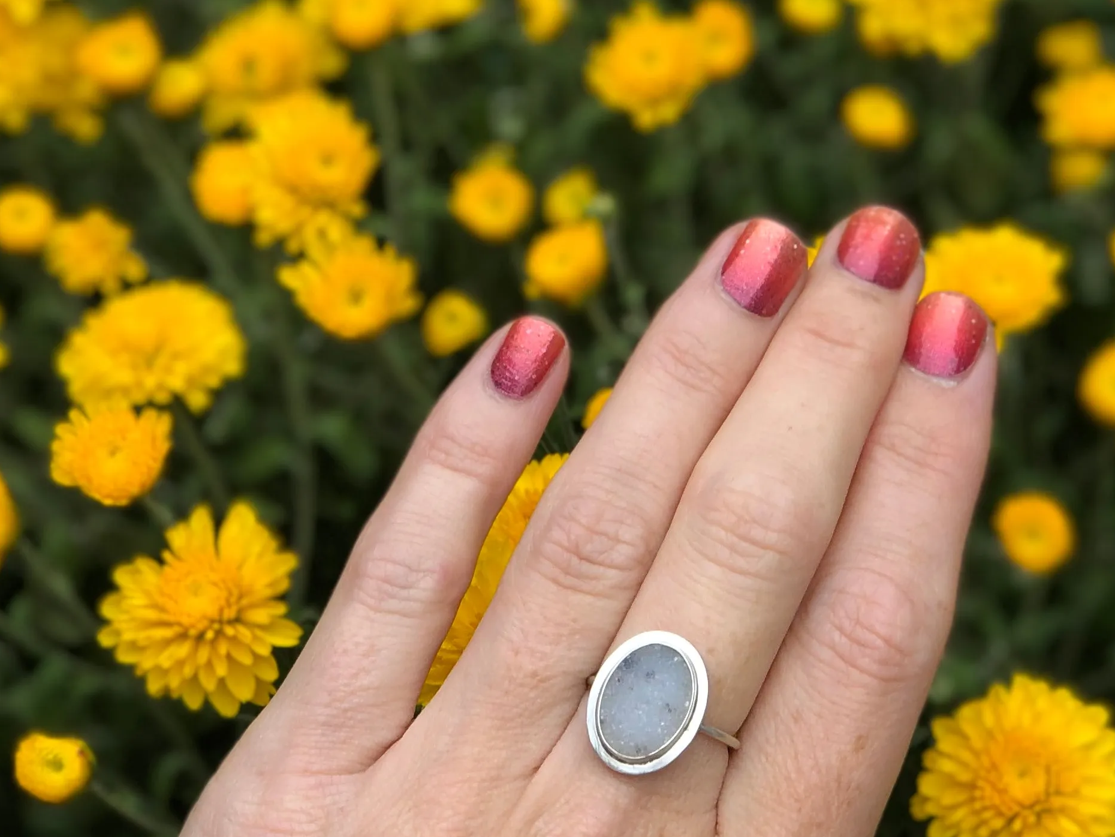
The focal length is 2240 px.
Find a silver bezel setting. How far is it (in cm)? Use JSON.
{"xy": [687, 725], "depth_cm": 29.1}
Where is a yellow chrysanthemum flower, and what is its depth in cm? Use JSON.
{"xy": [491, 566], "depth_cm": 33.1}
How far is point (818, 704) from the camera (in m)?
0.299
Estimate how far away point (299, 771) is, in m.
0.301
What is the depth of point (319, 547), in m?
0.400
